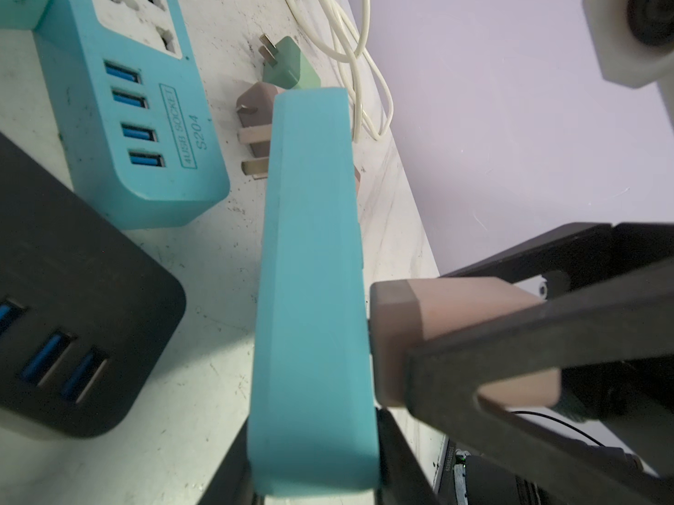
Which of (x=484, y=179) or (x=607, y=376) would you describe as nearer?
(x=607, y=376)

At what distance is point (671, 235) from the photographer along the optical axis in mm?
96

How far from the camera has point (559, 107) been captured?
49.3 centimetres

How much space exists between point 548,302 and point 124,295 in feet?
0.369

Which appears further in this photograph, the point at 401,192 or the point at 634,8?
the point at 401,192

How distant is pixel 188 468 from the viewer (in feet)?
0.396

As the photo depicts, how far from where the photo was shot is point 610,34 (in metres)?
0.093

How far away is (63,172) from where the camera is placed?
111 millimetres

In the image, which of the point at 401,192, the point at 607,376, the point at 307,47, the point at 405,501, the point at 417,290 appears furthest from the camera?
the point at 401,192

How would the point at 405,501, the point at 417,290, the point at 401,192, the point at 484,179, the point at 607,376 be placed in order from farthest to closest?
the point at 484,179
the point at 401,192
the point at 607,376
the point at 417,290
the point at 405,501

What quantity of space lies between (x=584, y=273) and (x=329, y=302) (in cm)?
9.6

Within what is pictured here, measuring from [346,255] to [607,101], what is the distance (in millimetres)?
582

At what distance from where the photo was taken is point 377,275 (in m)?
0.327

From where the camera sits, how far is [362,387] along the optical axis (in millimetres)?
75

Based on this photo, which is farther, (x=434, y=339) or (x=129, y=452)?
(x=129, y=452)

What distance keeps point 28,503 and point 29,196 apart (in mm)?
80

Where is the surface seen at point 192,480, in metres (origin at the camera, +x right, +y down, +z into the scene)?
(-0.058, 0.085, 0.120)

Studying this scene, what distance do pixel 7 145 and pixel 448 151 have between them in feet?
1.915

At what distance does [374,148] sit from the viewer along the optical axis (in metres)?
0.432

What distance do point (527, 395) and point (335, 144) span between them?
90mm

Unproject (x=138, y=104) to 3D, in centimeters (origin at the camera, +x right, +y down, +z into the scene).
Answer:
(-7.5, -5.2, 11.2)

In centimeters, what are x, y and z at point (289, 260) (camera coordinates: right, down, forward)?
(-1.4, 0.2, 8.9)

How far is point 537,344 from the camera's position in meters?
0.066
